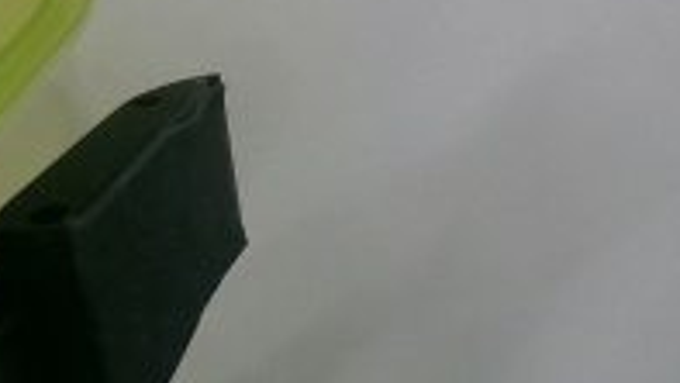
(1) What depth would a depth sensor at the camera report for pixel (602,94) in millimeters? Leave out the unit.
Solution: 178
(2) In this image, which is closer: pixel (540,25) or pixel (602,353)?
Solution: pixel (602,353)
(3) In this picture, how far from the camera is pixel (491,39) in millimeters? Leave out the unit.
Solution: 184
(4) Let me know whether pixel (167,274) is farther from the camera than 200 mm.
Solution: No.
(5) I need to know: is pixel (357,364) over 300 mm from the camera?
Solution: No.
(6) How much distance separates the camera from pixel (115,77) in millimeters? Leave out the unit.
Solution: 177
